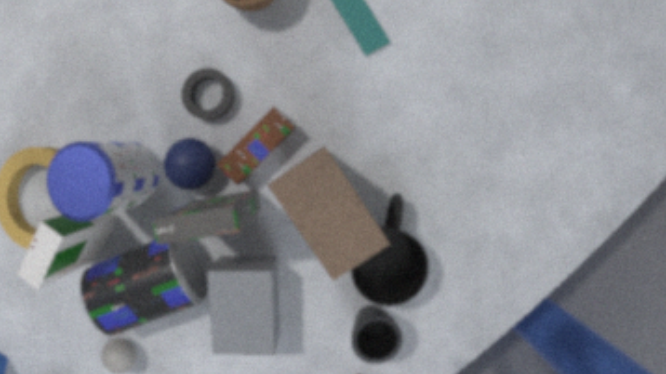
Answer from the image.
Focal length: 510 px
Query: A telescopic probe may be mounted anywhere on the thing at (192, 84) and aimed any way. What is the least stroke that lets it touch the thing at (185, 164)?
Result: 1.9 centimeters.
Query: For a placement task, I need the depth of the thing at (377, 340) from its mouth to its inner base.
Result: 5.1 centimeters.
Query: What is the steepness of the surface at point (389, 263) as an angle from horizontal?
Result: 0 deg.
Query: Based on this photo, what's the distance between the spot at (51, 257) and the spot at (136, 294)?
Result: 8.9 centimeters.
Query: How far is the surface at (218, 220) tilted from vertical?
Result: 89 deg.
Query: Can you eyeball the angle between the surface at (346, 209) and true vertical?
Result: 90 deg.
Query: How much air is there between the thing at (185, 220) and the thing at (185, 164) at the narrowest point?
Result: 1.1 centimeters.
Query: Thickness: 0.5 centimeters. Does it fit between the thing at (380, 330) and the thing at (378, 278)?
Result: Yes.
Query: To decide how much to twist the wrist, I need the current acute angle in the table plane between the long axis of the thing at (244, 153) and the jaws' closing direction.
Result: 44 deg.
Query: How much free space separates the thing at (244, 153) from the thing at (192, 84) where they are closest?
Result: 3.3 centimeters.
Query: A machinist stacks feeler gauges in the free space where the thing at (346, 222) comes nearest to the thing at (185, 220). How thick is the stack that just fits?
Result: 3.2 centimeters.
